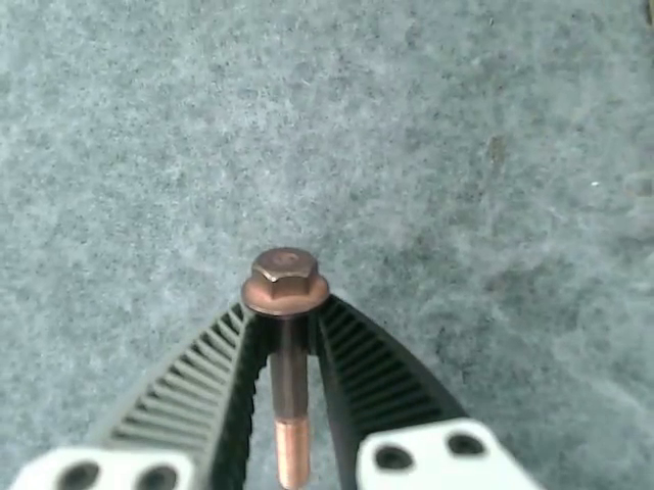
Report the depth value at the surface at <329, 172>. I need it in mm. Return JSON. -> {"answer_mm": 171}
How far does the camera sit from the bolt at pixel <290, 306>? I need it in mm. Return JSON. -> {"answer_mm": 114}
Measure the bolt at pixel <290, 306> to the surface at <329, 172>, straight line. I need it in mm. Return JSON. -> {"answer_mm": 72}
